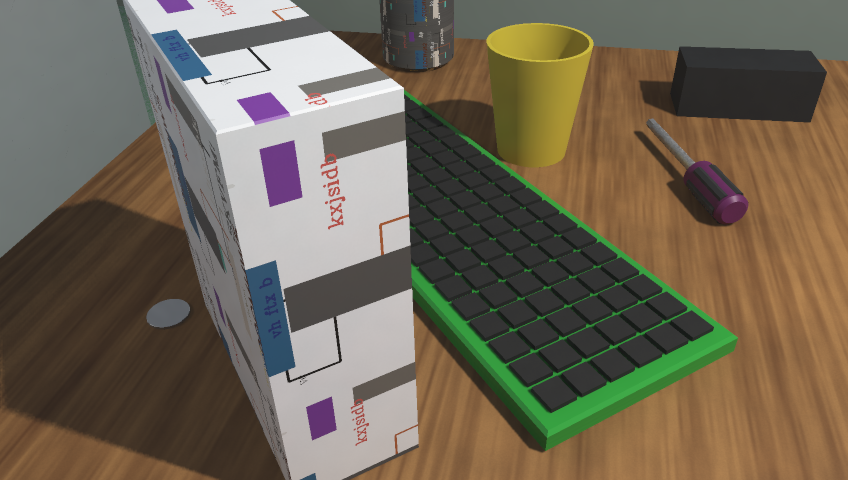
### The block at (x=747, y=84) and the screwdriver at (x=706, y=182): which of them is farther from the lens?
The block is farther.

### Please compare the point at (x=225, y=307) and the coin at (x=168, y=314) and say which is nearer to the camera.
I'd say the point at (x=225, y=307).

### Quick check: how far is the block at (x=747, y=84) from the screwdriver at (x=706, y=182)?
Somewhere around 158 mm.

### What's the camera depth reading for the keyboard at (x=539, y=291)?
About 412 mm.

### how far away is the point at (x=10, y=358) from the camera in this shot
Roughly 401 mm.

### Estimate the distance from the camera to the point at (x=281, y=94).
I'd estimate 230 mm.

